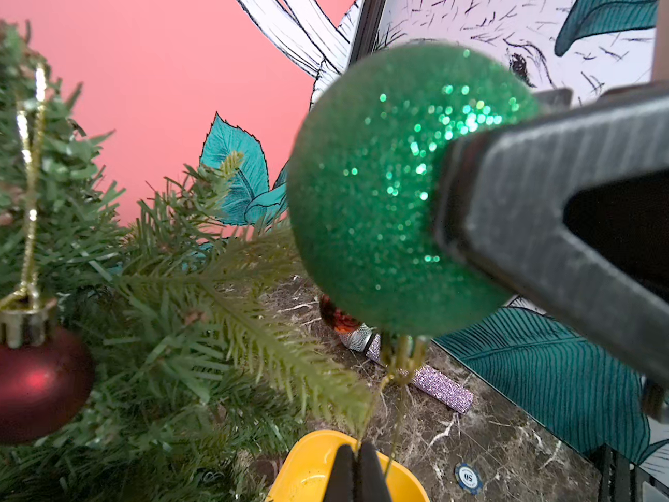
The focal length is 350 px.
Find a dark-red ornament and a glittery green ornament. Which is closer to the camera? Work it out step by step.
Dark-red ornament: pixel (20, 391), depth ≈ 8.2 cm
Glittery green ornament: pixel (417, 95), depth ≈ 5.1 cm
Compare the depths: 5.1 < 8.2
Closer: glittery green ornament
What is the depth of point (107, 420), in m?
0.102
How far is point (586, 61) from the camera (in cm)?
50.8
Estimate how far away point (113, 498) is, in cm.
14.2
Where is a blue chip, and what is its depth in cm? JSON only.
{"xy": [469, 482], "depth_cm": 47.5}
